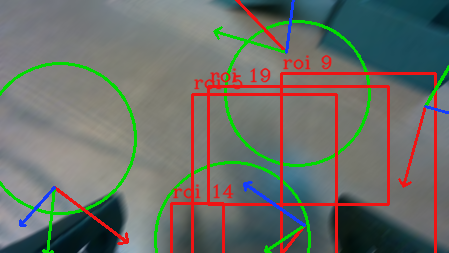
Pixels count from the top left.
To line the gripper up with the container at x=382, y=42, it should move 21.4 centimetres to the right and 3.9 centimetres up.
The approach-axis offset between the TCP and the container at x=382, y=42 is 25.8 centimetres.
